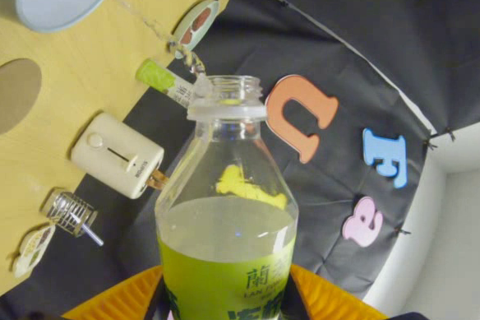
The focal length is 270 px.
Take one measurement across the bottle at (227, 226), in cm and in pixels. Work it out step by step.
Physical span ≈ 5.6 cm
Edges: (156, 226), (297, 226)
Apparent span = 297 - 156 = 141 px
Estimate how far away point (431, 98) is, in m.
1.077
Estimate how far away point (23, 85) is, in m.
0.276
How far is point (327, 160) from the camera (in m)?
1.005
